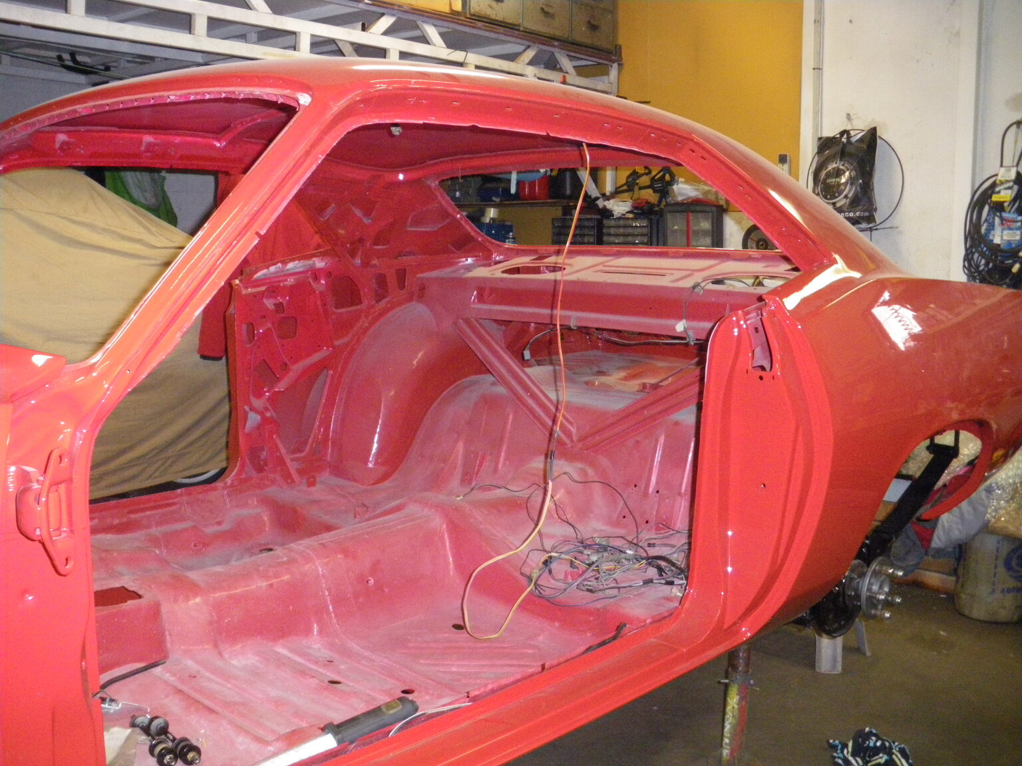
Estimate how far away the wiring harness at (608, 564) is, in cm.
210.0
